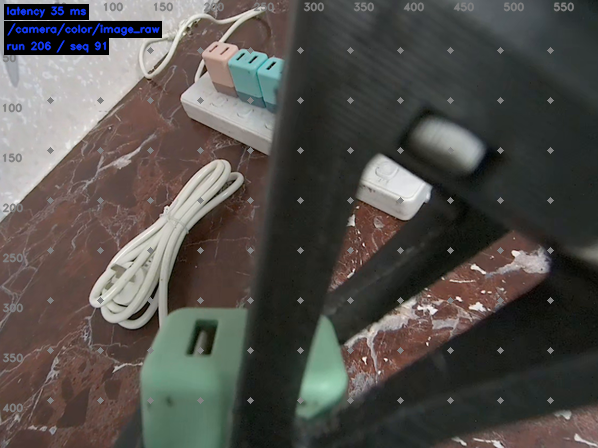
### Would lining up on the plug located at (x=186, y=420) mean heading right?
No

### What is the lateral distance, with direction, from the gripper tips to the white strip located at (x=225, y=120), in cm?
2.7 to the left

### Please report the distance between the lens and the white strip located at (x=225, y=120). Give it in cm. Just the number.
39.9

